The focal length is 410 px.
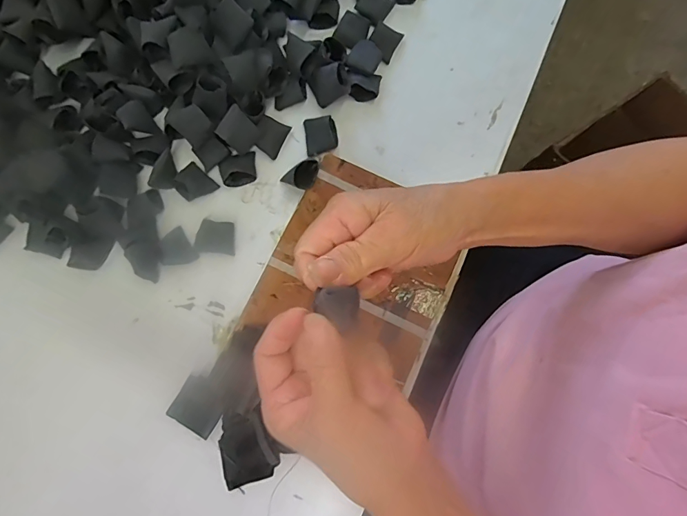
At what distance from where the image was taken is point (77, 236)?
436mm

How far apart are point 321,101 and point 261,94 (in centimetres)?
6.9

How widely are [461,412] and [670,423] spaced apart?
0.661 ft

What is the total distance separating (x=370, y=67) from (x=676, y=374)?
0.40 meters

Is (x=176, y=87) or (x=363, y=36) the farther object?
(x=363, y=36)

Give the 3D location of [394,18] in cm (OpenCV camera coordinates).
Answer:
(6.3, -29.1, 50.2)

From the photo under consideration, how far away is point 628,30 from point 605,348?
1668mm

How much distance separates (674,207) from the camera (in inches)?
10.42

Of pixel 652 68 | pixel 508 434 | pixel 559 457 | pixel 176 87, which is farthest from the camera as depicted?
pixel 652 68

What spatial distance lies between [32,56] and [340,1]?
1.209ft

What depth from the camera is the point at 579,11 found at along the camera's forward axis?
4.920 ft

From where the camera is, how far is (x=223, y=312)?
1.429 ft

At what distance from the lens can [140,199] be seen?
448 millimetres

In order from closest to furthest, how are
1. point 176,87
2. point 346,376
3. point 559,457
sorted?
point 346,376, point 559,457, point 176,87

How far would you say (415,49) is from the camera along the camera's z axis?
500 mm

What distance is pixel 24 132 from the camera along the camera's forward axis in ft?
1.46

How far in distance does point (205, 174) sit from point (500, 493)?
1.344 feet

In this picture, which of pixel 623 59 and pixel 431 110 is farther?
pixel 623 59

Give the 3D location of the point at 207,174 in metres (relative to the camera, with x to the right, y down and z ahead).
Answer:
(-0.153, -0.093, 0.463)

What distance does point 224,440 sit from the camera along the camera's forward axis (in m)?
0.40

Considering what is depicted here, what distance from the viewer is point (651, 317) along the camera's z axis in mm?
245

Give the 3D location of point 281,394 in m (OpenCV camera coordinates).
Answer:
(-0.034, 0.075, 0.225)
